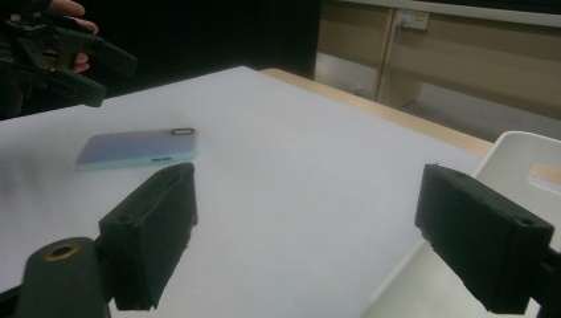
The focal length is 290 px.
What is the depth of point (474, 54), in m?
1.405
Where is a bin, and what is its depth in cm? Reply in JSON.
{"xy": [523, 149], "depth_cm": 24.3}
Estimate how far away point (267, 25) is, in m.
1.552
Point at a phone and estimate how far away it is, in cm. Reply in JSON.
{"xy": [135, 147], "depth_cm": 39.4}
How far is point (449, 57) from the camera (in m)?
1.490
